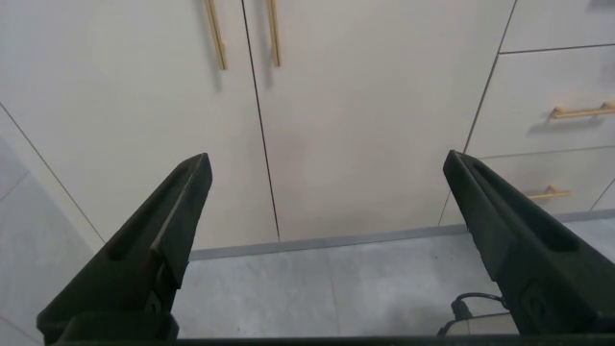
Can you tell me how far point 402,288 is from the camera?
2.552 feet

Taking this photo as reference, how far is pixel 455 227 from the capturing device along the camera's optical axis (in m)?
0.89

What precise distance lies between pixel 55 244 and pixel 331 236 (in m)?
0.58

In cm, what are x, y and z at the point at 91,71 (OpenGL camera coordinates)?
(-31.0, 15.1, -46.0)

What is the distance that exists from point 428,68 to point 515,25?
0.14 meters

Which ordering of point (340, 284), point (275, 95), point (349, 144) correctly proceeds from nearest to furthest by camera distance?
point (275, 95), point (349, 144), point (340, 284)

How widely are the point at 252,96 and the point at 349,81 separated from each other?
0.16 meters

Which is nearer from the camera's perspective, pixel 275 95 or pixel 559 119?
pixel 275 95

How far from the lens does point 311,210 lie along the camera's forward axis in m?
0.71

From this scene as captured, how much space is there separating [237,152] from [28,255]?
41.3 centimetres

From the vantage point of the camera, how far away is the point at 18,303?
538 millimetres

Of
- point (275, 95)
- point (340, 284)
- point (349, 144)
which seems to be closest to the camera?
point (275, 95)

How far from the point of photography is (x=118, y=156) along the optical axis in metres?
0.56

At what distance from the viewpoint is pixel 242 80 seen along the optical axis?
1.627 ft

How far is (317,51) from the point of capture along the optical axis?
0.48 m

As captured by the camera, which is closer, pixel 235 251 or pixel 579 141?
pixel 579 141

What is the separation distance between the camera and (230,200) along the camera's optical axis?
0.66 metres

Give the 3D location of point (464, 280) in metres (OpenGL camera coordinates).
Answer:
(0.407, -0.265, -0.789)

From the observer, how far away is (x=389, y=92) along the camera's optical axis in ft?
1.77

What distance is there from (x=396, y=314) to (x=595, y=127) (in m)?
0.58

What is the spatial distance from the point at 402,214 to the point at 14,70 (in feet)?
2.47

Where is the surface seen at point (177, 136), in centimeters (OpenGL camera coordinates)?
(-21.9, 6.6, -54.7)
